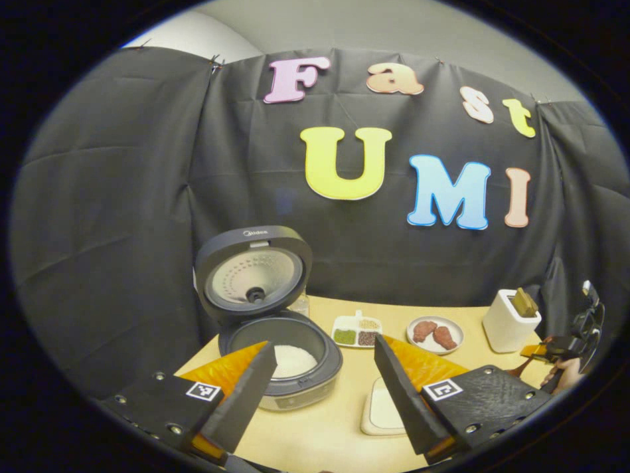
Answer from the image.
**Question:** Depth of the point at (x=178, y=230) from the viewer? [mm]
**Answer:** 829

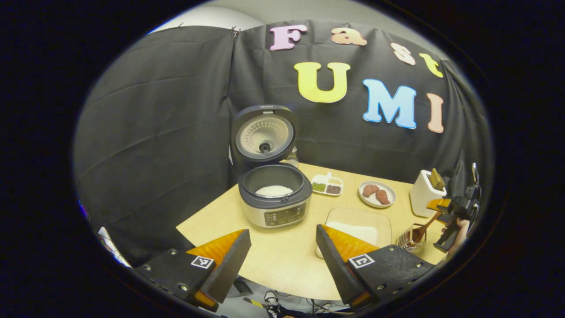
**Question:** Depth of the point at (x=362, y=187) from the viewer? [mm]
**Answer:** 664

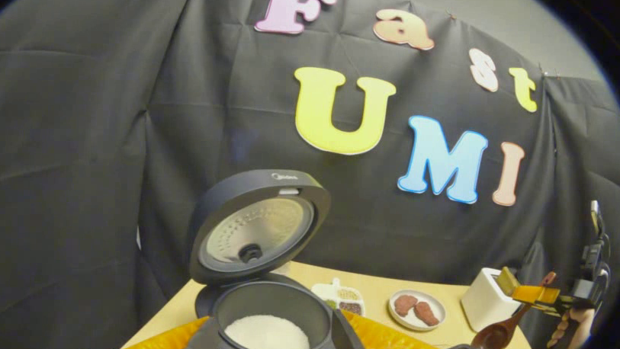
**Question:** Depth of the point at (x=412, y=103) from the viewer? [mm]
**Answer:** 826

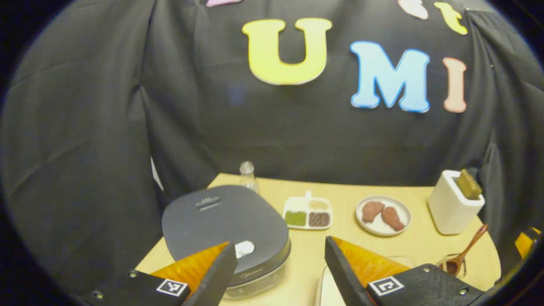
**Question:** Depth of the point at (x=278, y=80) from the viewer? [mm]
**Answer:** 695

